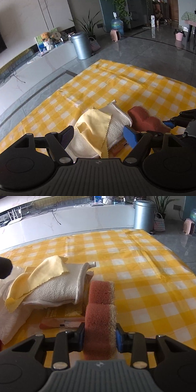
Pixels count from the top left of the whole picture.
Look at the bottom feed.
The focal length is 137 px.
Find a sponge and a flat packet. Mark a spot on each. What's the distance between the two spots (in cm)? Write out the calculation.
Sponge: at (100, 316), depth ≈ 12.0 cm
Flat packet: at (64, 316), depth ≈ 19.5 cm
Difference across the image ≈ 5.4 cm
Depth difference = 19.5 − 12.0 = 7.5 cm
Total distance = √(difference across the image² + depth difference²) = √(5.4² + 7.5²) = 9.2 cm
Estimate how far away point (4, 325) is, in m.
0.174
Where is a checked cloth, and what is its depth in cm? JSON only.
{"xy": [157, 284], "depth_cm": 27.3}
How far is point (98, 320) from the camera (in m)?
0.119
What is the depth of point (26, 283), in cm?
18.3
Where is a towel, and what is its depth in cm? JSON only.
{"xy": [59, 289], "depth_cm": 17.9}
